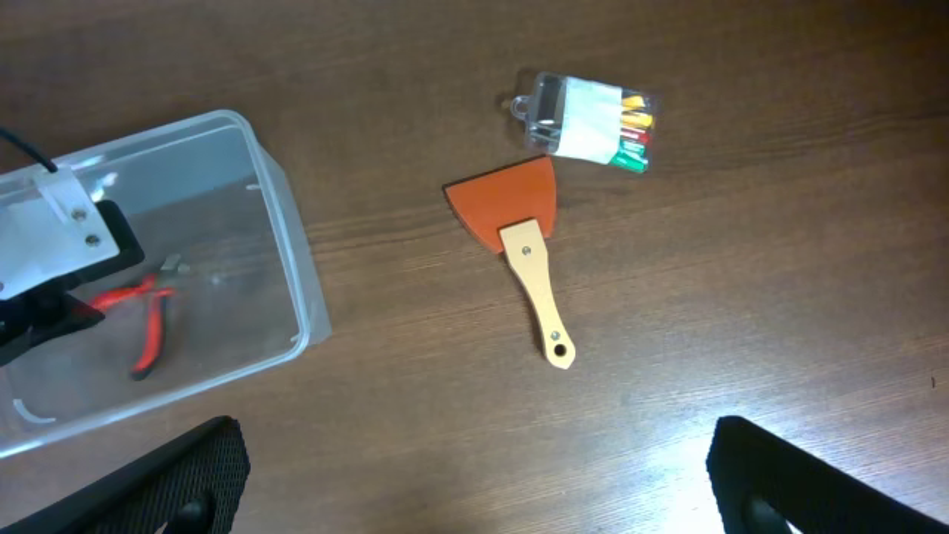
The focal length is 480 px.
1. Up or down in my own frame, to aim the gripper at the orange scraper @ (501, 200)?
down
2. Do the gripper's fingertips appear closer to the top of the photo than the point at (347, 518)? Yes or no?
yes
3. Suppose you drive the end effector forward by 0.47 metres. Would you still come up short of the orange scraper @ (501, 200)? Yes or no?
no
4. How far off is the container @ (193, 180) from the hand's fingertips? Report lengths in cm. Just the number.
41
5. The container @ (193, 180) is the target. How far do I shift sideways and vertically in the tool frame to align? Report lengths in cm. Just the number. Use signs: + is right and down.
-24, 3
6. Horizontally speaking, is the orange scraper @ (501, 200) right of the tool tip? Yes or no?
yes
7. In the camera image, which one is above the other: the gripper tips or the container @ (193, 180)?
the container @ (193, 180)
